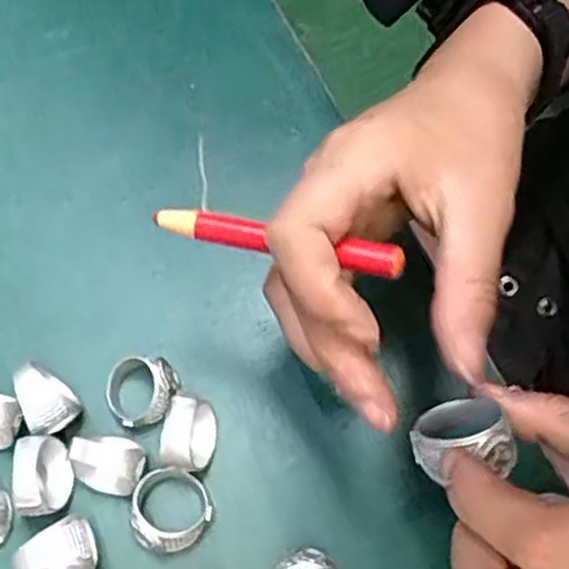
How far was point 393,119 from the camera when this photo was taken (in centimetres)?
22.4

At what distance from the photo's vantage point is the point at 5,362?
0.291 m

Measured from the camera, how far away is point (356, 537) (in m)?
0.268

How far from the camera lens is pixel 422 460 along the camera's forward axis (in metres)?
0.217

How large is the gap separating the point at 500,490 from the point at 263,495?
0.113 meters

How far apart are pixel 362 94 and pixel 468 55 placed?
3.020 ft

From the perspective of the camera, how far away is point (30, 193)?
31.8 centimetres

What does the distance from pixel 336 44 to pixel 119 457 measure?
101.6cm

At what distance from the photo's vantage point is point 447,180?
8.74 inches

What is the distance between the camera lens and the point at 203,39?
348 mm

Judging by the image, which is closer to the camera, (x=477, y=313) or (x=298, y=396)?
(x=477, y=313)

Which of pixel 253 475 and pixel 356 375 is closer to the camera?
pixel 356 375

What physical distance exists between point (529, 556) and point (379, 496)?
10.4 centimetres

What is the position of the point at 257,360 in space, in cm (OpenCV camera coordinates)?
(-1.0, 2.8, 29.4)

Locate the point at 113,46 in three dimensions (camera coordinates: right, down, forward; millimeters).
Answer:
(-77, -108, 345)

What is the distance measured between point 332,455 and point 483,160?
118 millimetres

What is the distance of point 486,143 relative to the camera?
0.758 ft

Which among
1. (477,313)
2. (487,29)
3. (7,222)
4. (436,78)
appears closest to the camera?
(477,313)

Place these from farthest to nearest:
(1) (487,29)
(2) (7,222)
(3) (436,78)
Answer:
(2) (7,222), (1) (487,29), (3) (436,78)

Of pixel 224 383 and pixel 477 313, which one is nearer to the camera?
pixel 477 313

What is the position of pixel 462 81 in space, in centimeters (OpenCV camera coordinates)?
(5.6, -6.4, 24.5)

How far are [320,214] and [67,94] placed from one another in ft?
0.585

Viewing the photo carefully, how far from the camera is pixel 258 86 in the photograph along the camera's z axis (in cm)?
34.0
